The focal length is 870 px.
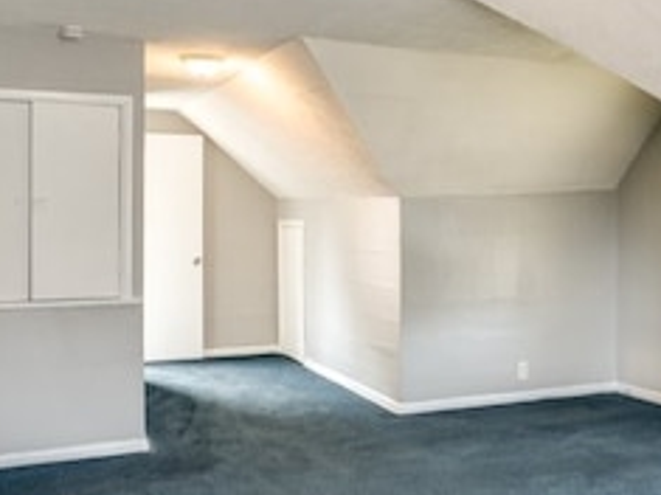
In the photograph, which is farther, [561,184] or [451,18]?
[561,184]

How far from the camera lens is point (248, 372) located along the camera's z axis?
7.51 meters

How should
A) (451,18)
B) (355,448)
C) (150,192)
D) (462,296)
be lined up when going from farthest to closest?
(150,192) → (462,296) → (355,448) → (451,18)

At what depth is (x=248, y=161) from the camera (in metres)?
7.94

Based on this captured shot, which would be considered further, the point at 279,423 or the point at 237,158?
the point at 237,158

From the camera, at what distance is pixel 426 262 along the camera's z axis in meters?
5.93

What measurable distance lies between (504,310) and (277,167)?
241 centimetres

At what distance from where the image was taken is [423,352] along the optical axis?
5.93 meters

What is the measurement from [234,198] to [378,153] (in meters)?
3.18

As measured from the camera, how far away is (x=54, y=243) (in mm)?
4772

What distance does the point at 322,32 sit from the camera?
4.54 metres

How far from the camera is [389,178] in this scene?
18.8 ft

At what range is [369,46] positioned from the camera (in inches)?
187

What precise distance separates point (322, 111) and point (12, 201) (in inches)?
75.0

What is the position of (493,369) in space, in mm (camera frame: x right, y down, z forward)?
(1178, 872, 6125)

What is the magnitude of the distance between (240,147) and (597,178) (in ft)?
10.3

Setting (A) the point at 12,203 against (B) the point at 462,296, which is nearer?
(A) the point at 12,203

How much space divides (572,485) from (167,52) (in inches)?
134

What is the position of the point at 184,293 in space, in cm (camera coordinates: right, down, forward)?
(-134, 43, 818)

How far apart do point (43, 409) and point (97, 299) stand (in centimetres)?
64

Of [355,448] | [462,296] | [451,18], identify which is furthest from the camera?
[462,296]

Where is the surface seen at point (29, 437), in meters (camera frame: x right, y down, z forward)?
(-1.59, 1.01, 4.76)

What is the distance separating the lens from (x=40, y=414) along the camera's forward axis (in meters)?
4.78
